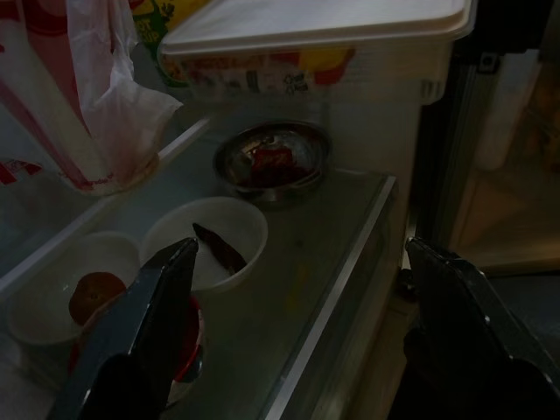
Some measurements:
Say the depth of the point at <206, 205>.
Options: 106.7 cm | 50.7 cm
50.7 cm

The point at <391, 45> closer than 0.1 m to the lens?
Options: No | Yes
No

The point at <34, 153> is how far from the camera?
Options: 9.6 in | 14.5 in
9.6 in

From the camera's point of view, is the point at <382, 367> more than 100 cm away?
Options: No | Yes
No

